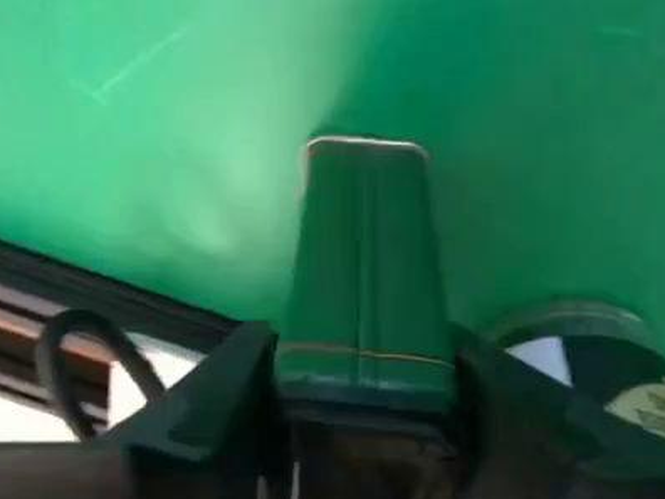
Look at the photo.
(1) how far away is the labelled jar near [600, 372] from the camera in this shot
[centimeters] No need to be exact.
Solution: I'd estimate 14 cm.
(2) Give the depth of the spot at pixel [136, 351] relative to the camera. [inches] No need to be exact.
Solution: Depth: 7 in.
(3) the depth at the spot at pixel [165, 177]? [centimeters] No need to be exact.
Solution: The spot at pixel [165, 177] sits about 16 cm away.
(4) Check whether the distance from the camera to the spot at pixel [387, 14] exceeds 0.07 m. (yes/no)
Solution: Yes
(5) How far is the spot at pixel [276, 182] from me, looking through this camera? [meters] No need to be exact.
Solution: The spot at pixel [276, 182] sits about 0.16 m away.
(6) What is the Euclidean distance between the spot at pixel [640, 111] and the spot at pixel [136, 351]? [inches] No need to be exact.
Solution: Best guess: 7 in.
